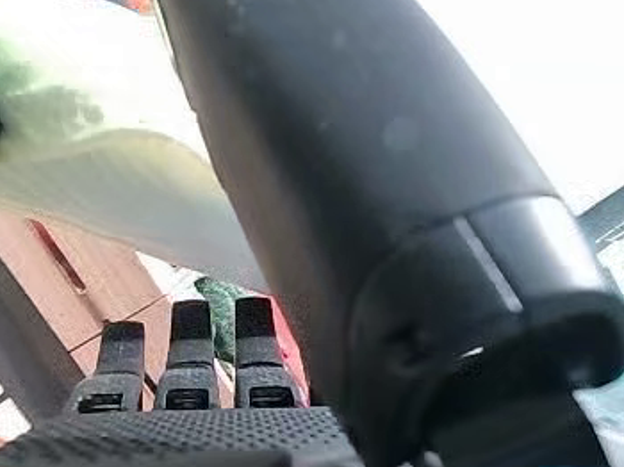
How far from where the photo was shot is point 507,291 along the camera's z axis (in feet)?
0.19

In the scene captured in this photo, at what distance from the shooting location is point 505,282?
0.187 ft

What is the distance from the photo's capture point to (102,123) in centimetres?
15.8

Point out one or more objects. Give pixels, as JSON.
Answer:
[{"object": "cabbage", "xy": [77, 90]}]

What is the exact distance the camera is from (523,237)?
0.194 ft

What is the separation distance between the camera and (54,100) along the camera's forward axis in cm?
15.9
